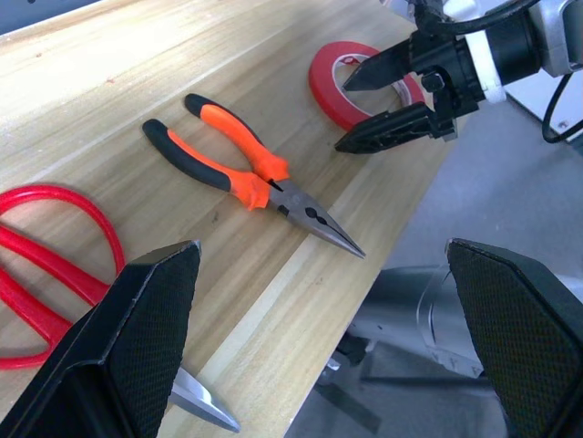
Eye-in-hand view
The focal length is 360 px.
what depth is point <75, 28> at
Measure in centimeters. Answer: about 26.0 centimeters
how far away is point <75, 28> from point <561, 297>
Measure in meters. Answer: about 0.324 meters
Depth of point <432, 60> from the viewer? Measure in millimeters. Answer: about 220 millimeters
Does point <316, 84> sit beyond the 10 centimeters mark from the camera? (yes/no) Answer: yes
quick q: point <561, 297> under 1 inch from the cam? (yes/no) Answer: no
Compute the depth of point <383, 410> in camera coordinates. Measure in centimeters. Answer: about 87.3 centimeters
